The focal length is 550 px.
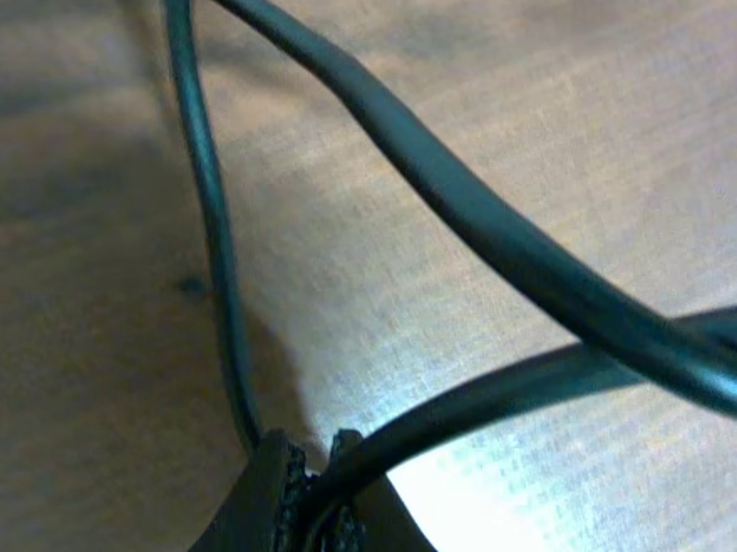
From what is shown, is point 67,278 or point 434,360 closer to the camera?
point 67,278

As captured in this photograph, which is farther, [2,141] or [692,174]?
[692,174]

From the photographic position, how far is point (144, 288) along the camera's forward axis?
0.100m

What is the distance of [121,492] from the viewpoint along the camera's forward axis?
9.7 cm

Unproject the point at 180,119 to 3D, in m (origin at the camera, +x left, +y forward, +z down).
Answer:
(0.037, 0.103, -0.031)

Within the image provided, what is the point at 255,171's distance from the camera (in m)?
0.107

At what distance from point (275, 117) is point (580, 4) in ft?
0.258

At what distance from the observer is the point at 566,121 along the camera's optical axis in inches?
5.07

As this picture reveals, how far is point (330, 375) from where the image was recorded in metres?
0.110

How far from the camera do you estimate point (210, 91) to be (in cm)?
10.5

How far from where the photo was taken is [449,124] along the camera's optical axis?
0.394 feet

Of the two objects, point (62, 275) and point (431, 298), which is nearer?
point (62, 275)

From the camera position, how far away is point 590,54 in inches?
5.18

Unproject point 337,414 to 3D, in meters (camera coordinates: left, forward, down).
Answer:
(0.007, 0.110, 0.028)

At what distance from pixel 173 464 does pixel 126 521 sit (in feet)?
0.043

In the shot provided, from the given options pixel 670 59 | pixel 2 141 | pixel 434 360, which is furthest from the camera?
pixel 670 59

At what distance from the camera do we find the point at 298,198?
4.31 inches

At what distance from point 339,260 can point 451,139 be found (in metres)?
0.037

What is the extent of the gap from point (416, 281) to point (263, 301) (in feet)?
0.106

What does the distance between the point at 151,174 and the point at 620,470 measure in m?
0.121

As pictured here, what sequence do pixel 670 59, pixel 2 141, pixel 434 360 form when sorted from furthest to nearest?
pixel 670 59 > pixel 434 360 > pixel 2 141

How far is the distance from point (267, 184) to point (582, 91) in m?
0.077

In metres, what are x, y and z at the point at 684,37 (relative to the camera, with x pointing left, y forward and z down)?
(-0.077, 0.140, -0.058)
